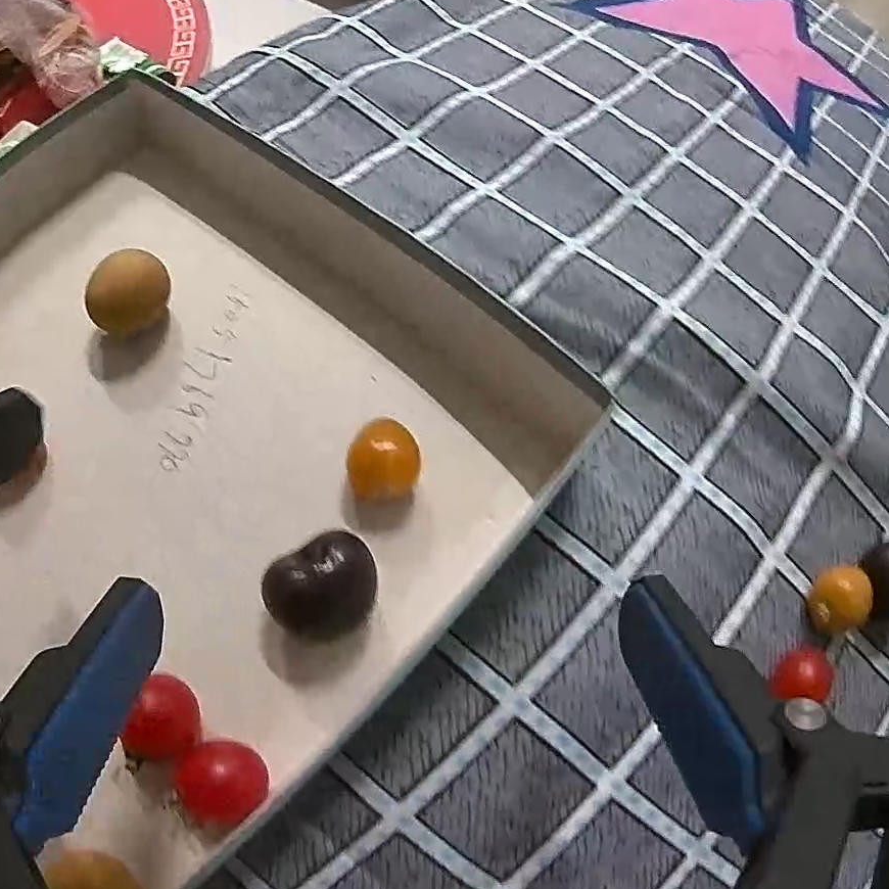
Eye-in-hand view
Comparing how far the dark fruit at (x=321, y=587) and the shallow white tray at (x=315, y=320) are from the camera, the farther is the shallow white tray.
The true width of the dark fruit at (x=321, y=587) is 2.8cm.
A straight line from the dark fruit at (x=321, y=587) to the shallow white tray at (x=315, y=320) would be 8.5cm long.
